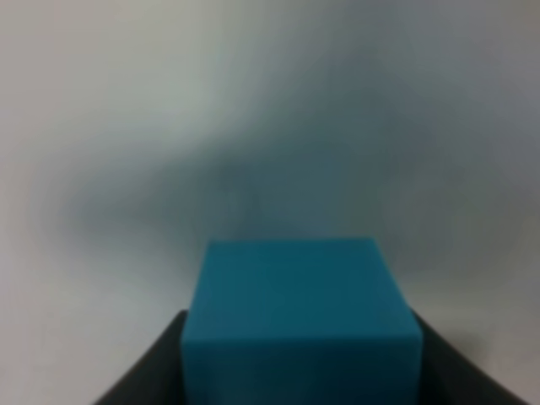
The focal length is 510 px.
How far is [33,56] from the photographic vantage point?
6.45 inches

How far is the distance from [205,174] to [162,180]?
0.049 ft

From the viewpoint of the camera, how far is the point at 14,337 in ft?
0.619

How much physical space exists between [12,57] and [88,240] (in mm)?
64

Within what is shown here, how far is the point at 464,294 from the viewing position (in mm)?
183

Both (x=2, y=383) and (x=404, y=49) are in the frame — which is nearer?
(x=404, y=49)

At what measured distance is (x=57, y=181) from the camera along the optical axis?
0.175 m

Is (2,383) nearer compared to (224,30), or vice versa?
(224,30)

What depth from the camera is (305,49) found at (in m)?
0.162

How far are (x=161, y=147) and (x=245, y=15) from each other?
0.050m

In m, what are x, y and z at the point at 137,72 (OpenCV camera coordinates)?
(-0.043, -0.042, 0.165)

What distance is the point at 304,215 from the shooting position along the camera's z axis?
17.7cm

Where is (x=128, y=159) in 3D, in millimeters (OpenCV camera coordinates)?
(-48, -15, 173)

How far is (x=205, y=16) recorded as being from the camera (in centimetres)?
16.0

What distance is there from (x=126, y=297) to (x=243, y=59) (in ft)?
0.306

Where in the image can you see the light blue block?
(299, 324)

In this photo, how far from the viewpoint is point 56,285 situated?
0.185m
